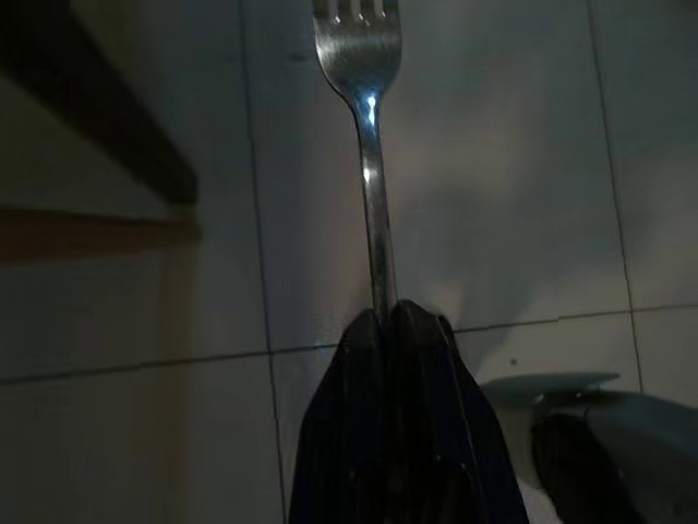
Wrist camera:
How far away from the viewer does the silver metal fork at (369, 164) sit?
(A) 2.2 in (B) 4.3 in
B
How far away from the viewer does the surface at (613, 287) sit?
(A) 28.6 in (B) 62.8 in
A
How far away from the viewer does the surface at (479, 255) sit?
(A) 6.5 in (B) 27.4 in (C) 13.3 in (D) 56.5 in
B
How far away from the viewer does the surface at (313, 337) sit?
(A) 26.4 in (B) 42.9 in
A
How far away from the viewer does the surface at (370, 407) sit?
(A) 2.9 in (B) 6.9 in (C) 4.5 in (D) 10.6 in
A
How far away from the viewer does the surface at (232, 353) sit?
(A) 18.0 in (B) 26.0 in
B
